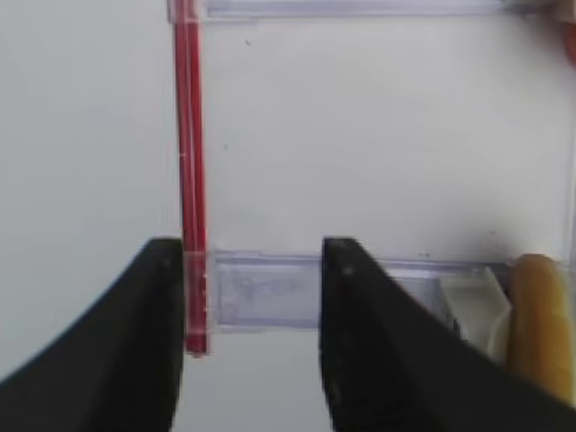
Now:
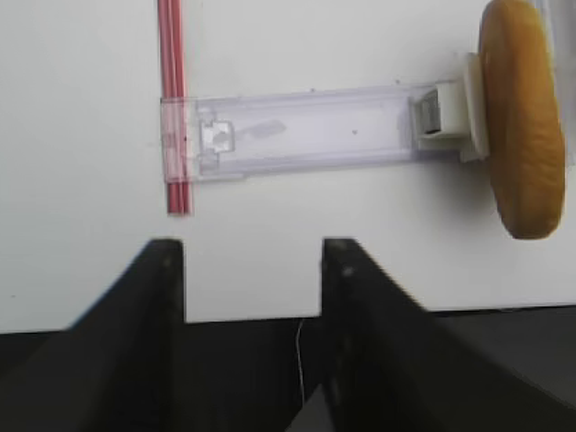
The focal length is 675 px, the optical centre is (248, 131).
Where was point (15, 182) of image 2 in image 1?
[41, 312]
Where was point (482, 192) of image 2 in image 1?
hidden
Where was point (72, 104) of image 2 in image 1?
[93, 245]
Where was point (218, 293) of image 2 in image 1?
[232, 426]
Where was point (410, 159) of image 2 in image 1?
hidden
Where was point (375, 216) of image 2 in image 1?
hidden
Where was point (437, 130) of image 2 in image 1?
hidden
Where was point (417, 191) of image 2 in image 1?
hidden
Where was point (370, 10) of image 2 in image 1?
[408, 180]
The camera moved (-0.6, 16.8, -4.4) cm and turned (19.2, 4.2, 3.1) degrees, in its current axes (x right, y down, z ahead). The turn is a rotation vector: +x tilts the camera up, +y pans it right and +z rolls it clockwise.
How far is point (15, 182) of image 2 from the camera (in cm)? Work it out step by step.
Same point in image 1: (41, 312)
Lens distortion: small
Without the rotation = (41, 312) rotated by (-19.2, -4.2, -3.1) degrees = (-37, 616)
Parallax in y = 616 − 182 = 434 px
Pixels from centre = 616 − 131 = 485 px
Depth = (focal length × move down − pixels from centre × move ahead) / parallax = (675 × 16.8 − 485 × (-4.4)) / 434 = (11340 − (-2134)) / 434 = 13474 / 434 = 31.0 cm
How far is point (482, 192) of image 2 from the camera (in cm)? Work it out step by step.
Same point in image 1: hidden, so can't triangulate
Estimated depth ≈ 30.3 cm
